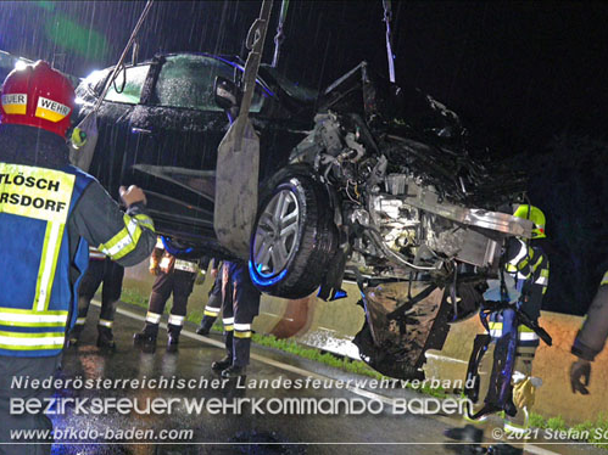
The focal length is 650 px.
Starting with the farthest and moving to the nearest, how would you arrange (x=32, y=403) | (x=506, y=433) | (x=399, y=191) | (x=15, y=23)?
(x=15, y=23), (x=506, y=433), (x=399, y=191), (x=32, y=403)

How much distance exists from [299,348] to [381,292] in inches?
145

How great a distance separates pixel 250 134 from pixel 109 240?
2.31 meters

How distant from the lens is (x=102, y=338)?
24.2 feet

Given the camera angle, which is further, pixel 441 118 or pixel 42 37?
pixel 42 37

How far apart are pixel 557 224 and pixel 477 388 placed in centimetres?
1546

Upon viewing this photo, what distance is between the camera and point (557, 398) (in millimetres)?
6266

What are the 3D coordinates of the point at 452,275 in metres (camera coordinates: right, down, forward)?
(1.05, 0.34, 4.64)

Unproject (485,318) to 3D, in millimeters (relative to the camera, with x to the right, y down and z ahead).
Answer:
(1530, 766, 5560)

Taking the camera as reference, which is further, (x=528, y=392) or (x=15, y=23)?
(x=15, y=23)

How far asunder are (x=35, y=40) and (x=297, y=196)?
2204 centimetres

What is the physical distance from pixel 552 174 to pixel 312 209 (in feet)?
58.5

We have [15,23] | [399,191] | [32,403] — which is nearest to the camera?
[32,403]

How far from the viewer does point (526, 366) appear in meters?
5.53

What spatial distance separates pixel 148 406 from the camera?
527cm

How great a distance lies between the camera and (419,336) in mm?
4876

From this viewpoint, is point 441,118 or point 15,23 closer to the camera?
point 441,118

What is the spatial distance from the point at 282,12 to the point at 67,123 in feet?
10.5

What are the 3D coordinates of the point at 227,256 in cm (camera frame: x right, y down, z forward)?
(-76, 28, 646)

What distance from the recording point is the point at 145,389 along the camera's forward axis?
574cm

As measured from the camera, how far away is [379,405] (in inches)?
242

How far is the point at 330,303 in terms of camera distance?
27.9 feet

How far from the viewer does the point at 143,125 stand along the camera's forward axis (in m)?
5.94
